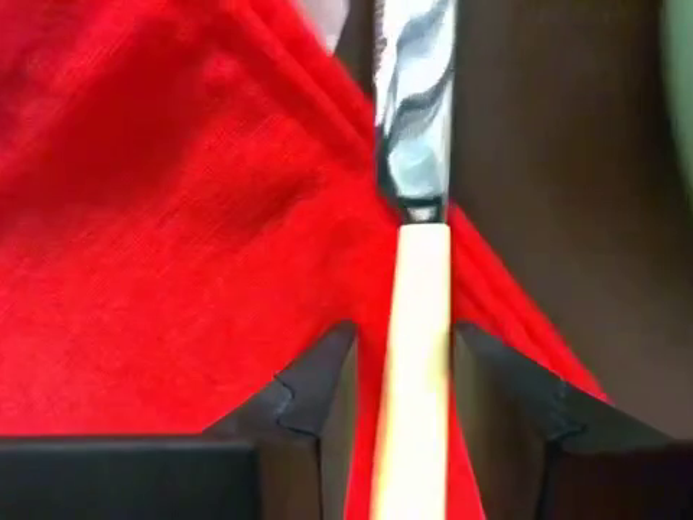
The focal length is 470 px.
The Euclidean distance from the gripper fingertips to the knife at pixel (416, 275) is 0.7 in.
